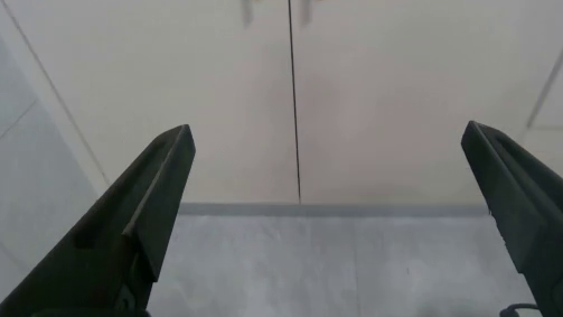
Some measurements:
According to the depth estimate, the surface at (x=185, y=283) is 85 cm from the camera.
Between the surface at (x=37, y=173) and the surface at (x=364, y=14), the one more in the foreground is the surface at (x=364, y=14).
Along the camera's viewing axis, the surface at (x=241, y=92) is 63 cm out.
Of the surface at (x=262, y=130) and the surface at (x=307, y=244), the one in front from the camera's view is the surface at (x=262, y=130).
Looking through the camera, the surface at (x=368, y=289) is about 80 cm away.
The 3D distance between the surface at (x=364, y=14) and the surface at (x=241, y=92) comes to 24 cm.
